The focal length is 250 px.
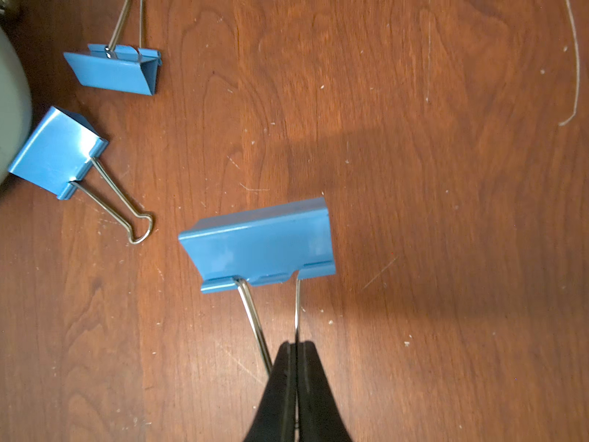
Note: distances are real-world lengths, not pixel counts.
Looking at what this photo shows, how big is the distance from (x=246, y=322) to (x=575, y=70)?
0.24 m

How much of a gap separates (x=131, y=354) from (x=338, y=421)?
168 millimetres

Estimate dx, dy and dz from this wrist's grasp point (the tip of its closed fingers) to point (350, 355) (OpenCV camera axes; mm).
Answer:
(31, 27, 55)

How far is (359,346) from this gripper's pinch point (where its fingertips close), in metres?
0.07

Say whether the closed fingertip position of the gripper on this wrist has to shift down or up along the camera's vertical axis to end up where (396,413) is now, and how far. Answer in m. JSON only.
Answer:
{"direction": "down", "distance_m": 0.056}

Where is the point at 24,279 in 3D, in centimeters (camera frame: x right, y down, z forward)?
(-19.9, 4.0, 18.8)

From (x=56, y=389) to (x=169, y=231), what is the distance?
0.13 m

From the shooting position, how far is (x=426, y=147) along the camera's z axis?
148mm

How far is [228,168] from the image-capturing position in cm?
16.6

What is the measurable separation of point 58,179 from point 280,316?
0.577 feet

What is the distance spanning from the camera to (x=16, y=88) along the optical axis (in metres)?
0.14

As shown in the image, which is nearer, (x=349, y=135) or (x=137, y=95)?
(x=349, y=135)

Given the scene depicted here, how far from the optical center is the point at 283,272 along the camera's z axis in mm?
100

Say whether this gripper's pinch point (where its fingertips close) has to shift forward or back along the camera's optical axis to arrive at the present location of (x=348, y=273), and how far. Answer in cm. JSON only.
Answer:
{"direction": "forward", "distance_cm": 5.6}

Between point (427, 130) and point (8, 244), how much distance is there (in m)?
0.31

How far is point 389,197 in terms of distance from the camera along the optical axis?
0.15 metres

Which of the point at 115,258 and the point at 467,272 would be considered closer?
the point at 467,272

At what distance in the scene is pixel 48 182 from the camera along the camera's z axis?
174 millimetres

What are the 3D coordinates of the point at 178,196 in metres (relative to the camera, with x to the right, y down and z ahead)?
(-0.079, -0.016, 0.171)

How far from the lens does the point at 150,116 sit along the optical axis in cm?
17.6

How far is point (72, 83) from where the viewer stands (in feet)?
0.61

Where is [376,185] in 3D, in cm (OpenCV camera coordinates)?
(5.0, -2.1, 15.2)

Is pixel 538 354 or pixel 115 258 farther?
pixel 115 258

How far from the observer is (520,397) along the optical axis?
136 millimetres

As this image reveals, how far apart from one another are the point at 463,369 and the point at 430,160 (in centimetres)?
11.5
